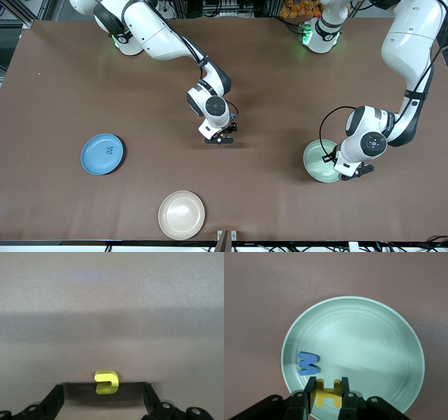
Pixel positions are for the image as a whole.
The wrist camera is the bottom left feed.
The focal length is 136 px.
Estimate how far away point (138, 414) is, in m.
0.15
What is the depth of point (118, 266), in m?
0.12
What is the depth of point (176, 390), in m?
0.15
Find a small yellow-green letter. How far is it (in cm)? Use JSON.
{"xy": [114, 382], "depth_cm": 13.7}
